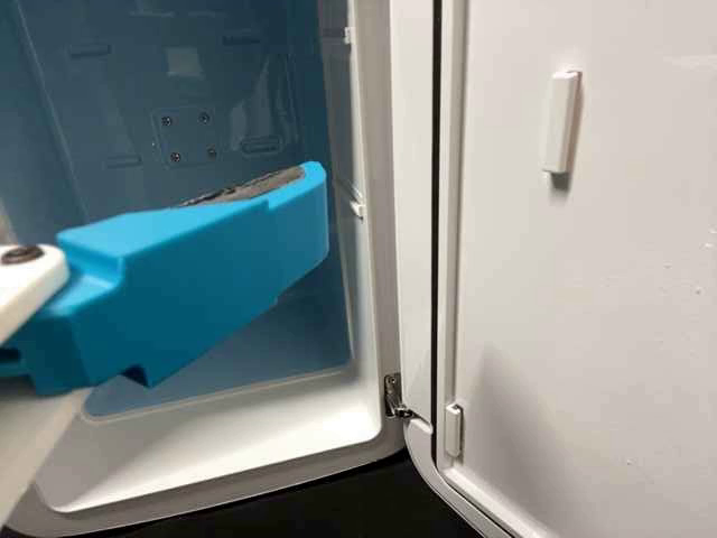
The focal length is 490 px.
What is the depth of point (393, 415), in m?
0.318
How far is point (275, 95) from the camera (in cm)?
41.9
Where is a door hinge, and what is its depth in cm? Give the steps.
Pixel: (397, 409)
Endpoints: (395, 373), (399, 417)
Size in pixels = √((399 - 395)² + (417 - 373)²) = 44 px
True size ≈ 2.8 cm
Depth = focal length · true size / size in pixels = 490 · 2.8 / 44 = 31.2 cm
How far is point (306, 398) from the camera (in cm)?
37.3
